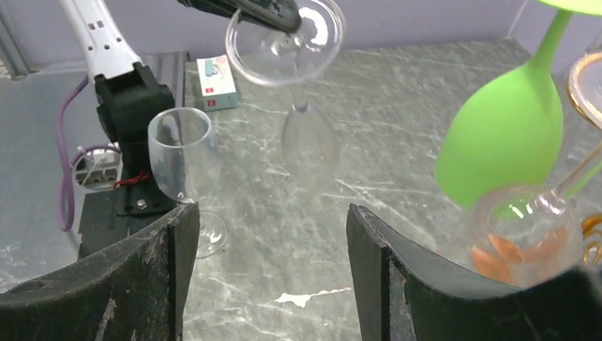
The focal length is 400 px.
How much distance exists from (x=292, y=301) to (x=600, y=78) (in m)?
0.357

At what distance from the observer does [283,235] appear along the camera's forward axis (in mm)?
507

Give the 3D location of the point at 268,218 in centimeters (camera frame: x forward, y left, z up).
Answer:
(52.4, 4.3, -6.2)

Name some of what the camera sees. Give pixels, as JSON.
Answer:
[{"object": "glass hanging bowl-down", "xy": [308, 139]}]

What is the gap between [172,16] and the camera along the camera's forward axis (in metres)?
0.725

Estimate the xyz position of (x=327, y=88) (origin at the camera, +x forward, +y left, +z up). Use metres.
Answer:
(0.723, -0.047, 0.148)

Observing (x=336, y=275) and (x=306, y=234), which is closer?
(x=336, y=275)

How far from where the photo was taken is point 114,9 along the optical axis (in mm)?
695

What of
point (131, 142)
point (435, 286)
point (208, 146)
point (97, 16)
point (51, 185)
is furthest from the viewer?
point (51, 185)

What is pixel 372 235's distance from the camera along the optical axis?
107mm

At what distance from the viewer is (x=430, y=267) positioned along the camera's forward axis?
0.277ft

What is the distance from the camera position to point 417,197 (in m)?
0.559

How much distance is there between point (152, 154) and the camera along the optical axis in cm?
36.9

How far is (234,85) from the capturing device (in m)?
0.663

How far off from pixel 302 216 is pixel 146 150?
0.725 ft

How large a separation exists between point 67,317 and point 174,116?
35.0 centimetres

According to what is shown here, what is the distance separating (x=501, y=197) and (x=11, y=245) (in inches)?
20.90

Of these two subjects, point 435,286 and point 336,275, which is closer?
point 435,286
